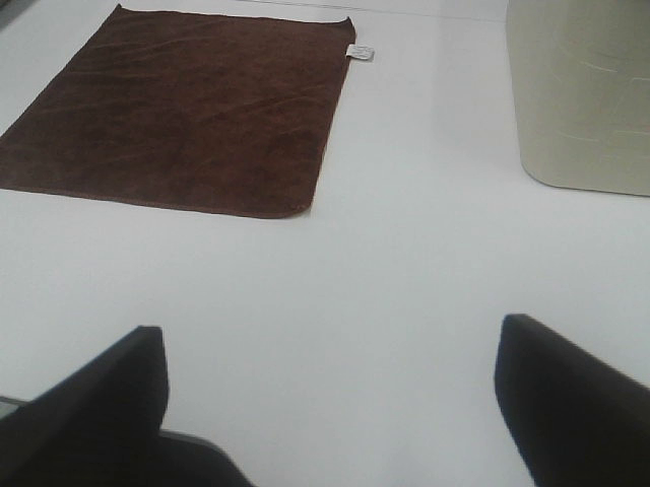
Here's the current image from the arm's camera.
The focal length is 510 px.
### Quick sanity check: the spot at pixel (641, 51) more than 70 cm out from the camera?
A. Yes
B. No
B

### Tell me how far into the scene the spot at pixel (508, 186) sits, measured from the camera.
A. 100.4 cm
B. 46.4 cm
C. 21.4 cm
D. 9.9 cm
B

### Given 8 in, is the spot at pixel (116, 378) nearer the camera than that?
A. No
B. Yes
B

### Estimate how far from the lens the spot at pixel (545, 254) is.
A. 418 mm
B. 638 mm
A

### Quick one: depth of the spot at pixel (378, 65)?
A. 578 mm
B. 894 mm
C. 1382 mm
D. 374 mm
A

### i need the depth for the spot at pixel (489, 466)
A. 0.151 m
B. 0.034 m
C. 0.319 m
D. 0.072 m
C

